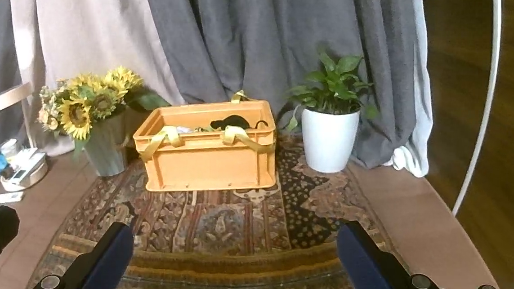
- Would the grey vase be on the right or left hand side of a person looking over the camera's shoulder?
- left
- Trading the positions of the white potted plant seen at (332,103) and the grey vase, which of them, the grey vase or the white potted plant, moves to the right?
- the grey vase
